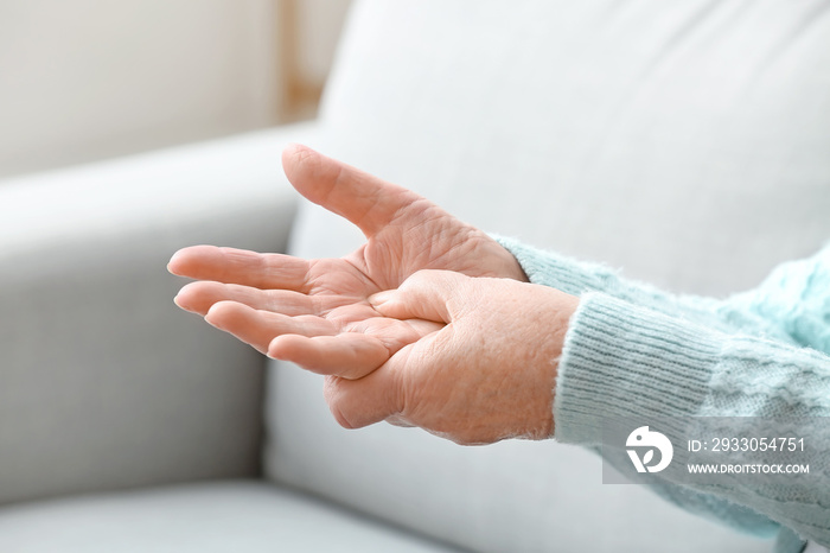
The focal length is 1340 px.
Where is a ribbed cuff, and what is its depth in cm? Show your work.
Location: (629, 368)
Edge pixels: (556, 389), (720, 339)
Size in the image = sqrt((720 - 556)**2 + (389 - 339)**2) = 171 px
Physical size ~ 8.0 cm
Depth = focal length * physical size / size in the image = 1340 * 8.0 / 171 = 62.7 cm
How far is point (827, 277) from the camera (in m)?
0.740
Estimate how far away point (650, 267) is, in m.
0.807
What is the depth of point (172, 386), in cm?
91.2
